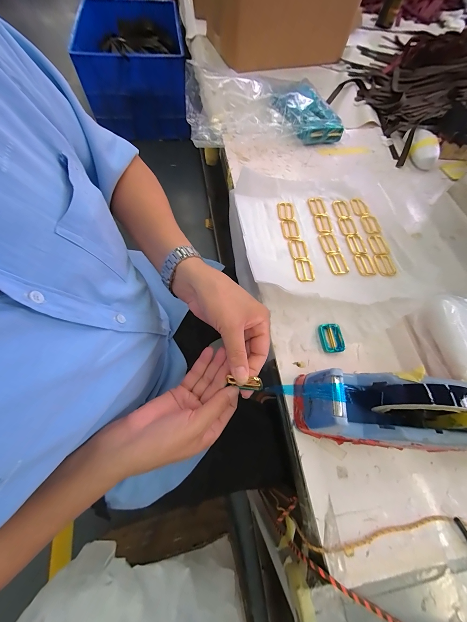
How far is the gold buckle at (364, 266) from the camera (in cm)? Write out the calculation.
Endpoints: (361, 254), (369, 276)
Real size ≈ 4.2 cm
Apparent size = √((369 − 361)² + (276 − 254)²) = 23 px
Focal length ≈ 240 px
Depth = focal length × real size ÷ apparent size = 240 × 4.2 ÷ 23 = 43.8 cm
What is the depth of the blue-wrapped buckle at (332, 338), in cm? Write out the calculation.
Endpoints: (331, 323), (331, 353)
Real size ≈ 4.5 cm
Apparent size = 353 − 323 = 30 px
Depth = focal length × real size ÷ apparent size = 240 × 4.5 ÷ 30 = 36.0 cm
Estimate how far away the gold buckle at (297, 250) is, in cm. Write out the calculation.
Endpoints: (289, 250), (307, 250)
Real size ≈ 3.3 cm
Apparent size = 307 − 289 = 18 px
Depth = focal length × real size ÷ apparent size = 240 × 3.3 ÷ 18 = 44.0 cm
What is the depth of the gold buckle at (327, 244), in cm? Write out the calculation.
Endpoints: (325, 233), (332, 253)
Real size ≈ 4.0 cm
Apparent size = √((332 − 325)² + (253 − 233)²) = 21 px
Depth = focal length × real size ÷ apparent size = 240 × 4.0 ÷ 21 = 45.7 cm
